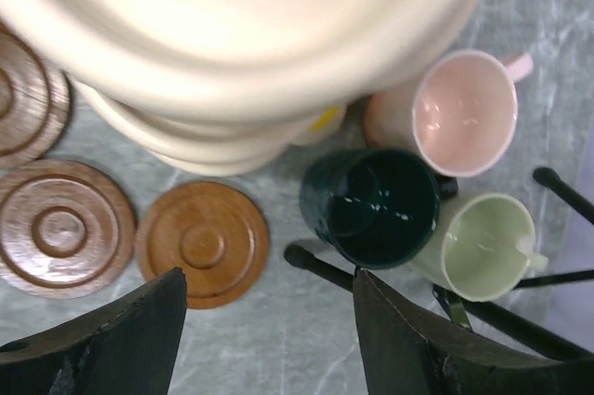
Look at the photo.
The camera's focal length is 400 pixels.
[request] Would panning the wrist camera slightly right bring the brown saucer @ [58, 222] nearer the image centre?
[reply] No
[request] If a right-to-left scan line sweeps across the photo, does it pass the gripper after or before the dark green mug?
[reply] After
[request] I want to add a text label beside the dark green mug on its side facing the gripper. Should it go to the left or right of the dark green mug?
[reply] Left
[request] After a quarter turn to the right, which edge would the brown saucer @ [58, 222] be closer to, the bottom or top?
[reply] Top
